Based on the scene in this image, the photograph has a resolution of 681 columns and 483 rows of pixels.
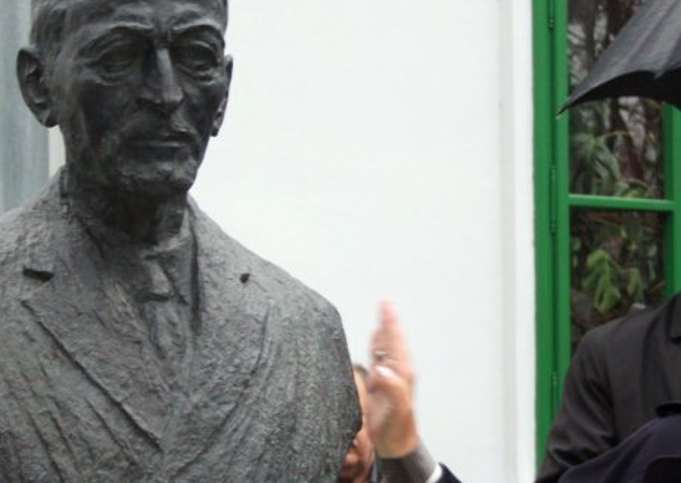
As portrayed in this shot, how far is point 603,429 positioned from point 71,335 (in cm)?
150

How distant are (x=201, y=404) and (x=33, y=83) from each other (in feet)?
1.92

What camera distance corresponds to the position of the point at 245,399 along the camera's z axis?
138 inches

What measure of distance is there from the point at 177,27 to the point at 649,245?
4189 mm

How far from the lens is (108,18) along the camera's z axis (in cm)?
336

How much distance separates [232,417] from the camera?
137 inches

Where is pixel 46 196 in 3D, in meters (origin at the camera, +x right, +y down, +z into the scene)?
(-0.48, -0.07, 3.58)

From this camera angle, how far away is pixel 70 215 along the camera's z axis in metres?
3.53

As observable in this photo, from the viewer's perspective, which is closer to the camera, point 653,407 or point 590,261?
point 653,407

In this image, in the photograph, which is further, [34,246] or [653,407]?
[653,407]

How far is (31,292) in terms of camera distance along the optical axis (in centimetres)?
342

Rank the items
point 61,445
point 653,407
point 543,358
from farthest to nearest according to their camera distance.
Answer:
point 543,358 → point 653,407 → point 61,445

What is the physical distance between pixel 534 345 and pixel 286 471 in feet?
10.6

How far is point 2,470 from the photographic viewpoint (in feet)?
10.8

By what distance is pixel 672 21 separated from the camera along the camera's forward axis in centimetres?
430

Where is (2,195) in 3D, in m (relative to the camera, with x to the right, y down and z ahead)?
(-0.84, -0.11, 5.38)

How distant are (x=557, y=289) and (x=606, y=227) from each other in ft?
1.39

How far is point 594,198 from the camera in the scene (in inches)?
277

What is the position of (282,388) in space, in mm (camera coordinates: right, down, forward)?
(-95, 239, 3547)

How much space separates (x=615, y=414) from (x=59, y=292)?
5.08 feet

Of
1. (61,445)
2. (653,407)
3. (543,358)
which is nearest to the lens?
(61,445)

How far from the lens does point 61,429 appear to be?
3.33m
